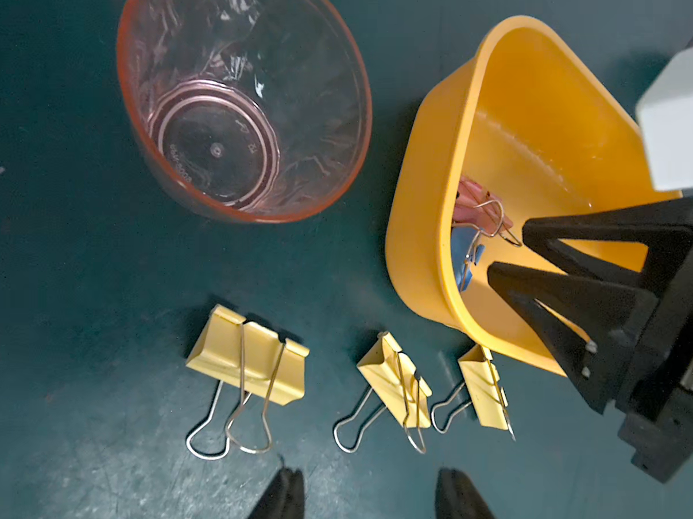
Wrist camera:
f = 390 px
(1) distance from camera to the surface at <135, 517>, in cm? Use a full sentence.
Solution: The estimated depth of the surface at <135, 517> from the camera is 16.6 centimeters.
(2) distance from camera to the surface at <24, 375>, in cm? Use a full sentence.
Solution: The estimated depth of the surface at <24, 375> from the camera is 15.1 centimeters.
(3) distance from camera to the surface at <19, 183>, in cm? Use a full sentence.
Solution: The estimated depth of the surface at <19, 183> from the camera is 15.3 centimeters.
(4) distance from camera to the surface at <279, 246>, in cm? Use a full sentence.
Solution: The estimated depth of the surface at <279, 246> from the camera is 19.9 centimeters.
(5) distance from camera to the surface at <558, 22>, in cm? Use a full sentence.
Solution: The estimated depth of the surface at <558, 22> from the camera is 31.7 centimeters.
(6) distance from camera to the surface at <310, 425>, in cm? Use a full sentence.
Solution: The estimated depth of the surface at <310, 425> from the camera is 20.4 centimeters.
